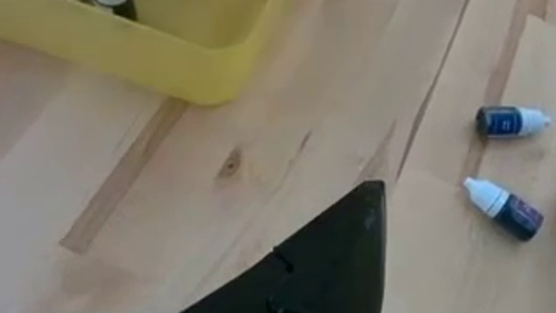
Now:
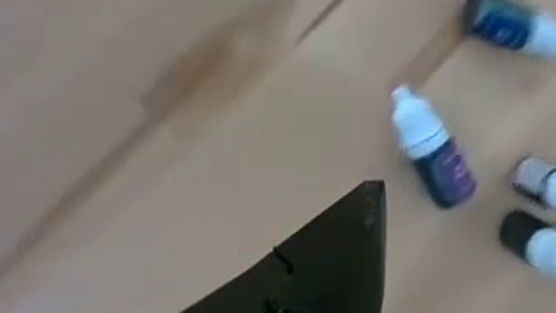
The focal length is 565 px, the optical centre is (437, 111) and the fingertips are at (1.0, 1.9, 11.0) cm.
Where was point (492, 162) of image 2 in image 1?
[545, 203]
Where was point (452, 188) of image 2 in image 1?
[527, 222]
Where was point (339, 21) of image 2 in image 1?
[413, 158]
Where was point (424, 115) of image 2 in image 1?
[488, 188]
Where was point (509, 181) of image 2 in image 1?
out of view
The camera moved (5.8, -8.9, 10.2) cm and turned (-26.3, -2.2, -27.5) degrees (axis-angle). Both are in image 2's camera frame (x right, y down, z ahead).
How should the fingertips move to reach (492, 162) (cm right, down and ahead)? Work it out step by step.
Match in image 1: (545, 203)
Lens distortion: small
Without the rotation = (545, 203) rotated by (26.3, 2.2, 27.5) degrees = (575, -5)
Parallax in y = -5 - 162 = -167 px
Pixels from centre = -5 - 111 = -116 px
Depth = (focal length × move down - pixels from centre × move ahead) / parallax = (565 × (-8.9) - (-116) × 10.2) / (-167) = (-5028.5 - (-1183.2)) / (-167) = -3845.3 / (-167) = 23.0 cm
Right of the camera = (x - centre x) × depth / focal length = (492 - 437) × 23.0 / 565 = 2.2 cm
Down from the camera = (y - centre y) × depth / focal length = (162 - 111) × 23.0 / 565 = 2.1 cm
Offset = (right, down, depth) - fingertips = (2.2, 2.1, 23.0) - (1.0, 1.9, 11.0) = (1.2, 0.2, 12.0) cm
Between the fingers? no
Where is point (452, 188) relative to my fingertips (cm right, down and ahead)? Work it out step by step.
Match in image 1: (527, 222)
Lens distortion: small
Without the rotation = (527, 222) rotated by (26.3, 2.2, 27.5) degrees = (549, 3)
Parallax in y = 3 - 188 = -185 px
Pixels from centre = 3 - 111 = -108 px
Depth = (focal length × move down - pixels from centre × move ahead) / parallax = (565 × (-8.9) - (-108) × 10.2) / (-185) = (-5028.5 - (-1101.6)) / (-185) = -3926.9 / (-185) = 21.2 cm
Right of the camera = (x - centre x) × depth / focal length = (452 - 437) × 21.2 / 565 = 0.6 cm
Down from the camera = (y - centre y) × depth / focal length = (188 - 111) × 21.2 / 565 = 2.9 cm
Offset = (right, down, depth) - fingertips = (0.6, 2.9, 21.2) - (1.0, 1.9, 11.0) = (-0.4, 1.0, 10.2) cm
Between the fingers? no
